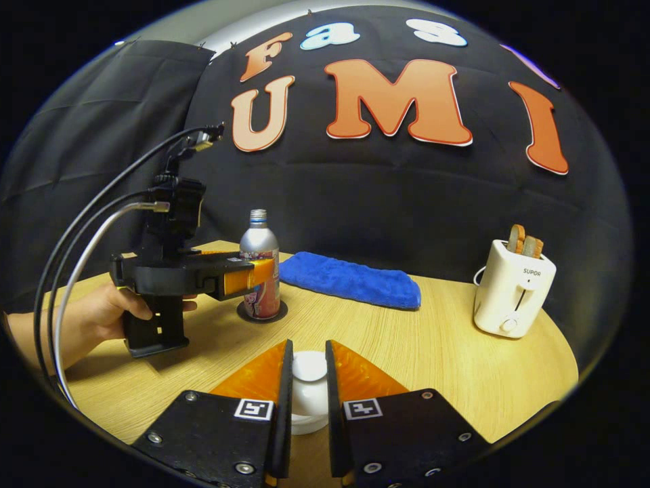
ok so the tabletop located at (413, 346) and the teacup lid located at (309, 369), which one is further away from the camera in this shot
Use a full sentence.
Answer:
Of the tabletop located at (413, 346) and the teacup lid located at (309, 369), the more remote from the camera is the tabletop.
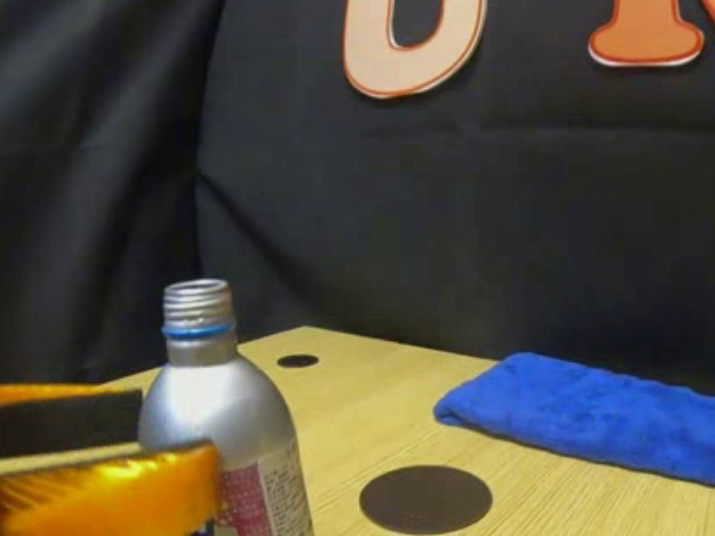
ok so the round dark coaster located at (423, 498) and the spot at (661, 286), which one is further away from the camera in this shot
Use a full sentence.
Answer:
Of the round dark coaster located at (423, 498) and the spot at (661, 286), the more remote from the camera is the spot at (661, 286).
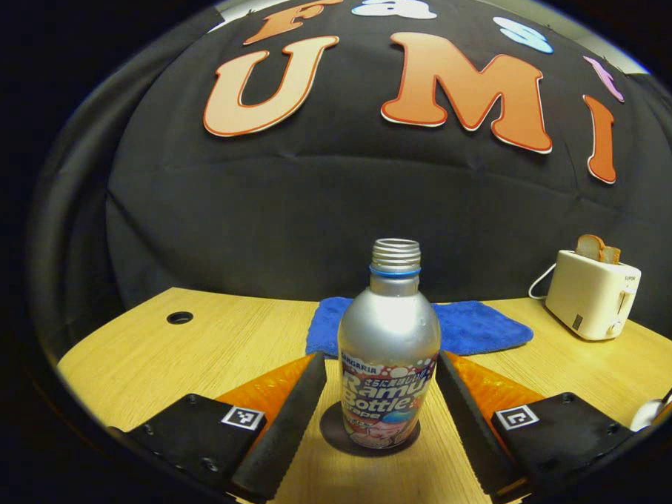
ok so the spot at (175, 282) and the dark coaster located at (333, 433), which one is further away from the camera in this shot
Use a full sentence.
Answer:
Of the spot at (175, 282) and the dark coaster located at (333, 433), the more remote from the camera is the spot at (175, 282).
